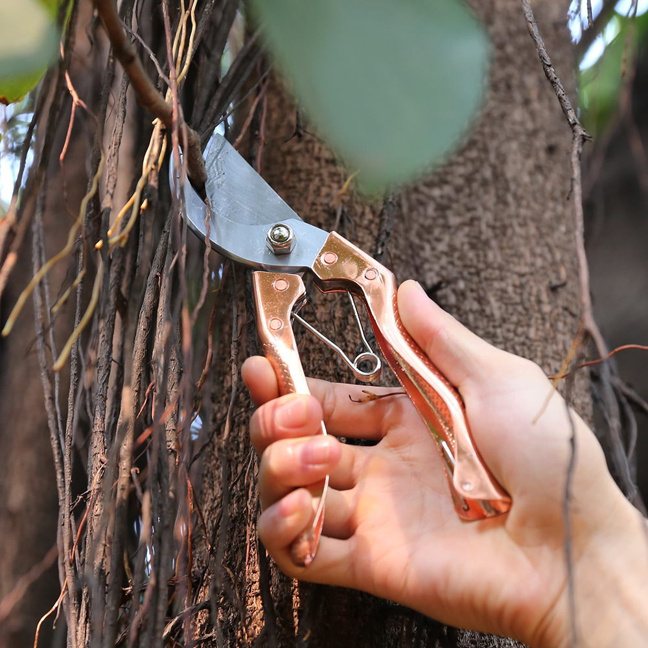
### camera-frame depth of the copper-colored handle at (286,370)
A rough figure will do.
~35 centimeters

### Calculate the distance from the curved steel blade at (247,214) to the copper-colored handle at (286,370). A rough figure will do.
~8 centimeters

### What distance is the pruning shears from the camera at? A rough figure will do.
~37 centimeters

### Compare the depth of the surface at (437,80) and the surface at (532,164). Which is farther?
the surface at (532,164)

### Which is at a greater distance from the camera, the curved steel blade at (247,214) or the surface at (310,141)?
the surface at (310,141)

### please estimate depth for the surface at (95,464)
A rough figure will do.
~35 centimeters

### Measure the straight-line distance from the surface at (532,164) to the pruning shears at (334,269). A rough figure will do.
~18 centimeters

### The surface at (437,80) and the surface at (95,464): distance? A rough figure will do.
~21 centimeters

